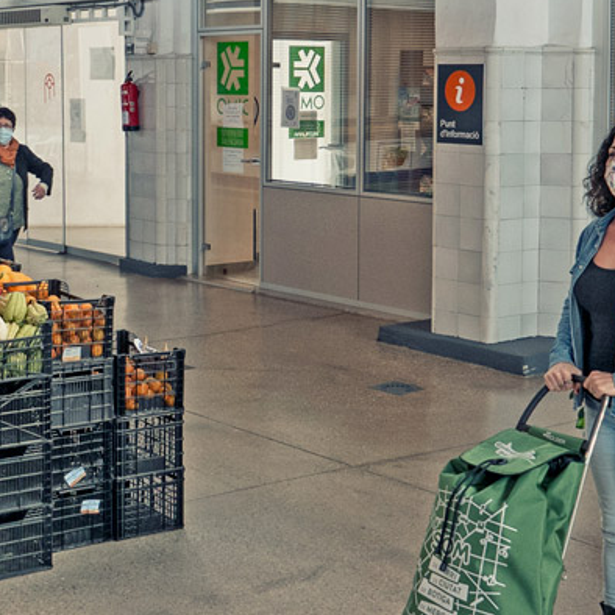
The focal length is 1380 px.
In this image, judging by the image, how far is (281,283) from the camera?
12209 mm

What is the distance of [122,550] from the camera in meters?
5.64

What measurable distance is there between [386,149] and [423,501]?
5.22 m

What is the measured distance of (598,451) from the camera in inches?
171

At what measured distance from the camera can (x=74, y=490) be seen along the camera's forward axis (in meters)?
5.61

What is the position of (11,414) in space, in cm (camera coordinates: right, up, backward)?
(-112, -41, -522)

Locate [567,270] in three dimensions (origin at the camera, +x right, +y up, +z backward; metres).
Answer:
(1.80, 0.26, -9.60)

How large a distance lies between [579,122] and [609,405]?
5.63 meters

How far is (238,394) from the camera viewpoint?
8418 mm

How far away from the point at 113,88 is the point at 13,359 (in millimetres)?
9317

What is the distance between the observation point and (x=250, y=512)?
6.13 meters

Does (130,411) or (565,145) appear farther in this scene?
(565,145)

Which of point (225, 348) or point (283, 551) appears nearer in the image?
point (283, 551)

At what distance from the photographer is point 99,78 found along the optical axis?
1433 centimetres

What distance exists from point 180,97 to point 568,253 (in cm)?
474

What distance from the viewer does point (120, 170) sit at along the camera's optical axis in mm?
14256

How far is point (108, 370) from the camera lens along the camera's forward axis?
222 inches

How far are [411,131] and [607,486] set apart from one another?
6.76m

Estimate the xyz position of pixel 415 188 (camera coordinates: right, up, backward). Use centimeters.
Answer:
(85, 94, -1084)

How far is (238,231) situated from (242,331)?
2697mm

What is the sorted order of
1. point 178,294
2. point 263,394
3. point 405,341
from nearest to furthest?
point 263,394 < point 405,341 < point 178,294

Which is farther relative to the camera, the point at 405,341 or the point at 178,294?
the point at 178,294

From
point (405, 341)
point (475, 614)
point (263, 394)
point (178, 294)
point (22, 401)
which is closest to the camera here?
point (475, 614)
